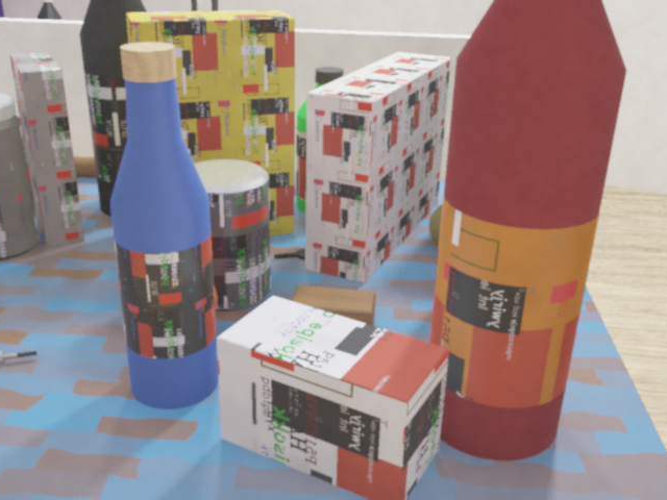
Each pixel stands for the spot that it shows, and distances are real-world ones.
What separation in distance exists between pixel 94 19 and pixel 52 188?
0.550 ft

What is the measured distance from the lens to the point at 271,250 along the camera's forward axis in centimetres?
71.5

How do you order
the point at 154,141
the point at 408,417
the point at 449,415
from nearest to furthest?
the point at 408,417
the point at 154,141
the point at 449,415

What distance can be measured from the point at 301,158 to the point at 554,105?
1.476 ft

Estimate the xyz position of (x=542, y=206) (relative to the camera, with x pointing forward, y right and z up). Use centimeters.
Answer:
(37.8, 10.8, 2.2)

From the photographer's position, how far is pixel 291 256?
0.700m

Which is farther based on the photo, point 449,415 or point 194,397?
point 194,397

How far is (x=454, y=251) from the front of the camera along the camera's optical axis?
41.4cm

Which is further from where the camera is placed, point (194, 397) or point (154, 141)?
point (194, 397)

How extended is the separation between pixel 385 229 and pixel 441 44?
43.1 centimetres

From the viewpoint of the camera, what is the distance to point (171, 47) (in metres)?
0.416

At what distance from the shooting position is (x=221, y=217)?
1.857 ft

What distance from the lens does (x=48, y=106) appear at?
65.9 centimetres

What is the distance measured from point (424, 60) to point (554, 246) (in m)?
0.408

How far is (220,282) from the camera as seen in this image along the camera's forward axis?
0.590 meters

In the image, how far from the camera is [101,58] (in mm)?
709

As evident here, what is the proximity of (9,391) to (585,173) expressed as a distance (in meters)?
0.396

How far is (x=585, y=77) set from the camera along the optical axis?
0.352m

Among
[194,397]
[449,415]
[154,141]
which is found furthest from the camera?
[194,397]

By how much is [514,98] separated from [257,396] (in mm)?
220

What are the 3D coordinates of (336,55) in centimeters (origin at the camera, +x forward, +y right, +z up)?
(102.4, 0.4, 27.2)

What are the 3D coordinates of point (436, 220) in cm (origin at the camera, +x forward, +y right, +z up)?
(70.3, 9.9, 2.9)
